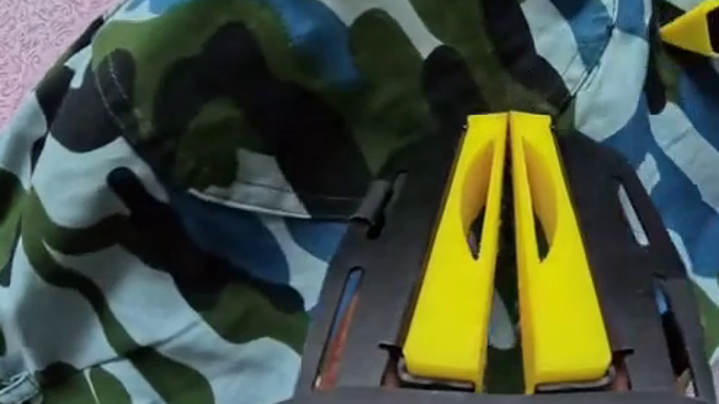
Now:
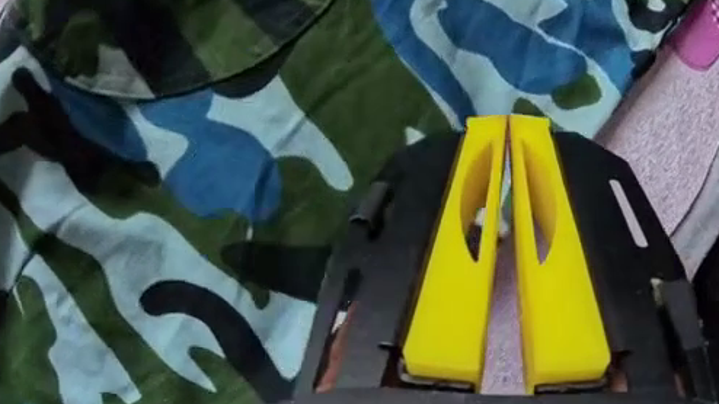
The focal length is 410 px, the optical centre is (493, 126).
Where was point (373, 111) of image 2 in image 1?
hidden
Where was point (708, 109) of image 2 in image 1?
out of view
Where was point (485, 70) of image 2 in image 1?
hidden
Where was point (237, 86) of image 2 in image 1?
hidden
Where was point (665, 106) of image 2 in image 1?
out of view
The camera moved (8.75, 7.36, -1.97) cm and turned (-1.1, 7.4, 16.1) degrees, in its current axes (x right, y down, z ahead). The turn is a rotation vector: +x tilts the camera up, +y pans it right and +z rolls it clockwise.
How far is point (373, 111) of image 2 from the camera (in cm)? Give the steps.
Same point in image 1: hidden, so can't triangulate
Depth by eye ≈ 21.9 cm
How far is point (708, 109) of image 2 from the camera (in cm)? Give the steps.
Same point in image 1: out of view, so can't triangulate
Depth by eye ≈ 33.6 cm
